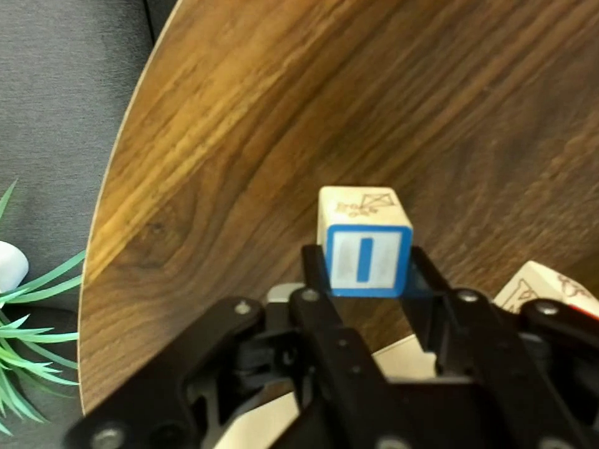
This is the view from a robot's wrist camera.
What distance is there between the surface at (x=428, y=429) and the surface at (x=514, y=36)? A rough figure will do.
=> Best guess: 13 centimeters.
What distance is there between the surface at (x=25, y=93) and the surface at (x=162, y=174)? A rough figure will do.
=> Best guess: 74 centimeters.
What distance is there between the surface at (x=337, y=82) and the surface at (x=358, y=385)? A rough figure will do.
=> Best guess: 11 centimeters.
If I'm looking through this camera, how far away is the surface at (x=514, y=36)? A rough figure will do.
=> Looks like 16 centimeters.
Please tell me the depth of the surface at (x=358, y=385) as seen from the camera. A rough figure will do.
=> Around 8 centimeters.
The surface at (x=25, y=93) is less than 40 centimeters from camera, true?
=> No
Depth check: is the surface at (x=97, y=129) in front of the surface at (x=428, y=429) from the camera's point of view?
=> No
